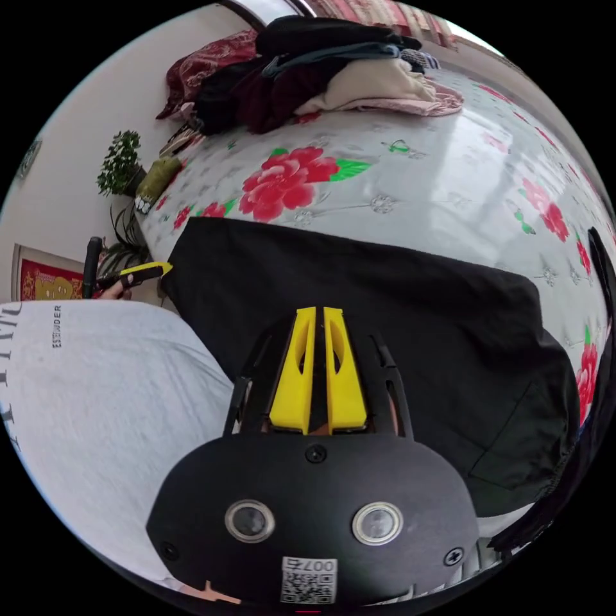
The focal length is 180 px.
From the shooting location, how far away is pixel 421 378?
182mm

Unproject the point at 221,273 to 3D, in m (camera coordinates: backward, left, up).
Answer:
(-0.319, 0.170, 0.077)

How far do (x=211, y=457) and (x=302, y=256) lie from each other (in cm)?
26.1

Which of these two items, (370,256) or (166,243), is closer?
(370,256)

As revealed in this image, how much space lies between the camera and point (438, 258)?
19.0 centimetres

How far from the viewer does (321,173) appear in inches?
11.40

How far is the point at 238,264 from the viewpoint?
1.009 feet

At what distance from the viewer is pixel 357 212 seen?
0.252 meters

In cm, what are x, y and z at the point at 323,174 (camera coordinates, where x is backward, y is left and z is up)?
(-28.8, -2.7, 26.9)

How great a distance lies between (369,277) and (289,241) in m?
0.143

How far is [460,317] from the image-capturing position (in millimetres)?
174

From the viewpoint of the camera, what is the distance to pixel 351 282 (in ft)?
0.769

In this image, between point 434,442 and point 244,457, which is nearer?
point 244,457

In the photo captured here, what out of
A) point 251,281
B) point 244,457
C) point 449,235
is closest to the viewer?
point 244,457

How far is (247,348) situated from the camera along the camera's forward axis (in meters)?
0.264

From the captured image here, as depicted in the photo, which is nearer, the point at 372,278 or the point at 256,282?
the point at 372,278

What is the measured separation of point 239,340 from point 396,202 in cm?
33.4

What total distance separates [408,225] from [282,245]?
0.200 meters

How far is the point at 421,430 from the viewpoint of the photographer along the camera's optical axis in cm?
16.4

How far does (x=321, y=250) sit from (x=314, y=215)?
7.6 cm

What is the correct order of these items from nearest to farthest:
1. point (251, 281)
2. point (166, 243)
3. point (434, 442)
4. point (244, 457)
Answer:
1. point (244, 457)
2. point (434, 442)
3. point (251, 281)
4. point (166, 243)

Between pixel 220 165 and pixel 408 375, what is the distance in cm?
75.3

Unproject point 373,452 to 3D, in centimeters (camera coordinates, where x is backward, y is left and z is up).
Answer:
(-4.3, -1.9, -4.2)
